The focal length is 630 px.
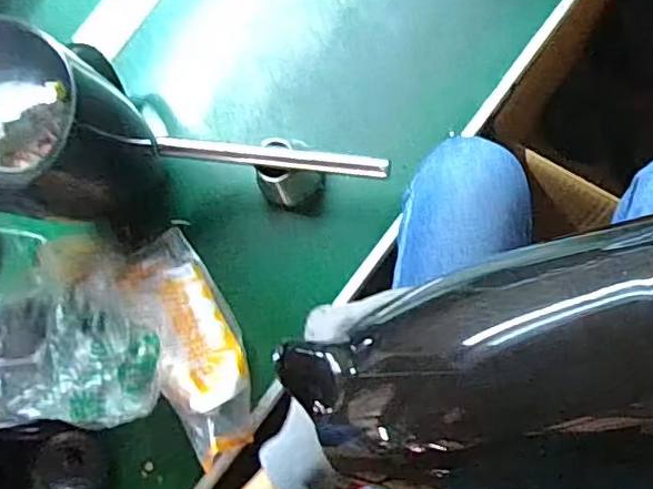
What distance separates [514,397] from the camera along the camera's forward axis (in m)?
0.407

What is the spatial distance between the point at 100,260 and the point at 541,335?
1.188 ft

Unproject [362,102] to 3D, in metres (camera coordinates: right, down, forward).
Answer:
(0.039, -0.137, 0.611)

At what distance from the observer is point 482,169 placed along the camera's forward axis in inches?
18.61

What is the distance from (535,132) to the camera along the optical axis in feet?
2.967

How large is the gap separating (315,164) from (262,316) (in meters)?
0.146

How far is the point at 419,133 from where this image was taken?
1.941 feet

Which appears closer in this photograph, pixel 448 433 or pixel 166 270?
pixel 448 433

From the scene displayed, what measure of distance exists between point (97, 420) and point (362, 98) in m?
0.360

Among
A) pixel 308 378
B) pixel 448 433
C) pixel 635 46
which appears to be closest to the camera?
pixel 308 378

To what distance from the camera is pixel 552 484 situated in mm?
399

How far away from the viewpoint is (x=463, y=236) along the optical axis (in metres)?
0.466

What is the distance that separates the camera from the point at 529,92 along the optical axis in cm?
88.6

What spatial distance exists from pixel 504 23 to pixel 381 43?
4.78 inches

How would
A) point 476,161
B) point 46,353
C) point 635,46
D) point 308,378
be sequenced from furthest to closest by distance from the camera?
point 635,46
point 46,353
point 476,161
point 308,378

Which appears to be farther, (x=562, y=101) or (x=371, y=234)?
(x=562, y=101)

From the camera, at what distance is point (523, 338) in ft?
1.350

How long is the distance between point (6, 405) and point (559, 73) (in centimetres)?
77.5

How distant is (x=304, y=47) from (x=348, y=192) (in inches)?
6.01

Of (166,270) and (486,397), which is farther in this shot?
(166,270)

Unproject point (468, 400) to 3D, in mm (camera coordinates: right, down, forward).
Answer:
(94, 102, 400)

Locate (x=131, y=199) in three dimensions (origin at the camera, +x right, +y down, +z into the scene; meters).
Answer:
(-0.166, -0.040, 0.593)

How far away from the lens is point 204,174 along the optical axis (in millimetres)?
612
